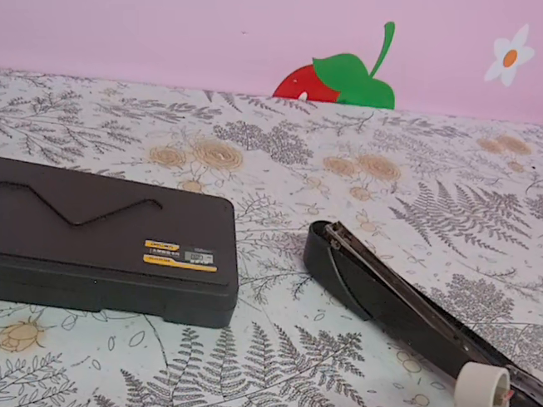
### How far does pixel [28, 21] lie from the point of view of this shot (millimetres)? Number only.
512

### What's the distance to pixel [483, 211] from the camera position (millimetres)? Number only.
495

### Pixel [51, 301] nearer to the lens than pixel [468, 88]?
yes

